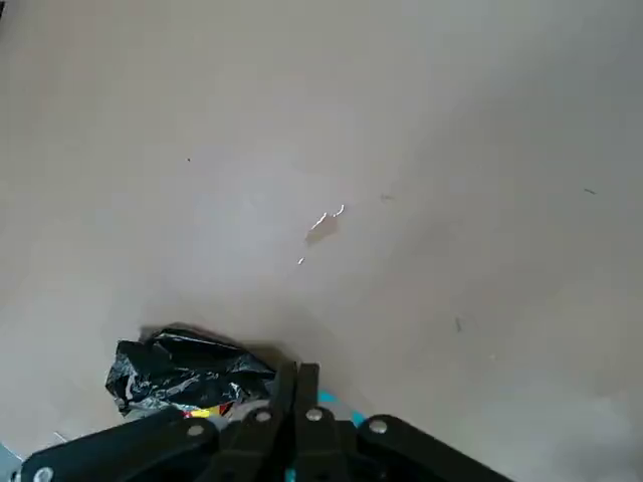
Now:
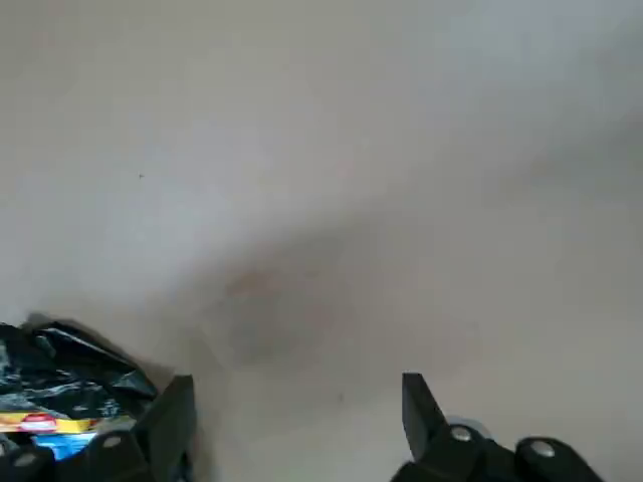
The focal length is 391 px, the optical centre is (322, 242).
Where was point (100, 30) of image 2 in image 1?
[111, 31]
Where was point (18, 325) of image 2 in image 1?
[136, 340]
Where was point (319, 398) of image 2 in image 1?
[435, 331]
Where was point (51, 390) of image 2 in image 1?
[178, 387]
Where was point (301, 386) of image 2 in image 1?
[412, 323]
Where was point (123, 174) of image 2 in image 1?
[174, 165]
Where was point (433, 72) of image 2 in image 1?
out of view
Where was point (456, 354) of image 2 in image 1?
[579, 235]
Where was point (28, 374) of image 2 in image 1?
[155, 378]
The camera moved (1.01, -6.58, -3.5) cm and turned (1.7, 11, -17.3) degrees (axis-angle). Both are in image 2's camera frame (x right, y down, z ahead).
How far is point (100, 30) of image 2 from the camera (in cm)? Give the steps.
Same point in image 1: (111, 31)
Lens distortion: small
Without the rotation = (111, 31) rotated by (-1.7, -11, 17.3) degrees = (91, -47)
Shift in y = -47 - 30 = -77 px
Pixels from centre = -47 - 242 = -289 px
Depth = (focal length * move down - pixels from centre * move ahead) / shift = (391 * (-6.58) - (-289) * (-3.5)) / (-77) = (-2572.78 - 1011.5) / (-77) = -3584.28 / (-77) = 46.5 cm
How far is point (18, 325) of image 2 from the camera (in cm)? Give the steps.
Same point in image 1: (136, 340)
Lens distortion: small
Without the rotation = (136, 340) rotated by (-1.7, -11, 17.3) degrees = (6, 285)
Shift in y = 285 - 325 = -40 px
Pixels from centre = 285 - 242 = 43 px
Depth = (focal length * move down - pixels from centre * move ahead) / shift = (391 * (-6.58) - 43 * (-3.5)) / (-40) = (-2572.78 - (-150.5)) / (-40) = -2422.28 / (-40) = 60.6 cm
